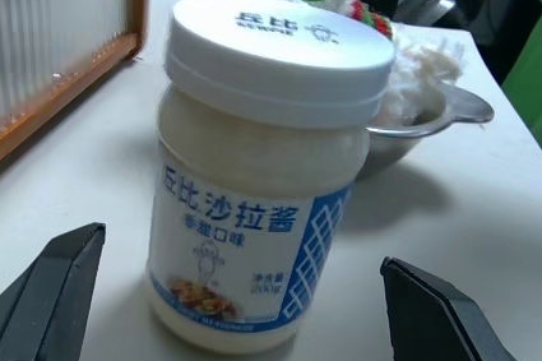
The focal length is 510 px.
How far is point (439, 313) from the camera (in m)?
0.09
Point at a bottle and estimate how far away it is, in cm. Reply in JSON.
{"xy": [255, 165], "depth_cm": 13.9}
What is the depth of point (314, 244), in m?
0.16
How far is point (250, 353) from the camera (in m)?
0.19
